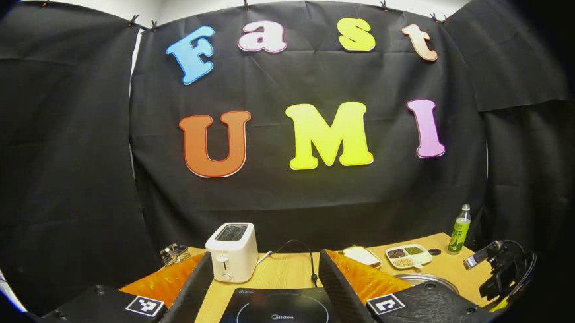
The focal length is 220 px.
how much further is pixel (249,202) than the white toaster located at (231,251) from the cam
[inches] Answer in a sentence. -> It's 12 inches deeper.
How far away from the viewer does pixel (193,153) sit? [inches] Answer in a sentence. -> The camera is 31 inches from pixel (193,153).
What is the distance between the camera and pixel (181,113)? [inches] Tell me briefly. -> 31 inches or so.
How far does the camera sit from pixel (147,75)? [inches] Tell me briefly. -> About 30 inches from the camera.
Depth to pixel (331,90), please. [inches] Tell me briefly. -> About 32 inches.
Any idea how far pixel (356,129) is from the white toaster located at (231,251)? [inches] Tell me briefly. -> Roughly 27 inches.
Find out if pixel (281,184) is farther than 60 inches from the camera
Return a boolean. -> False
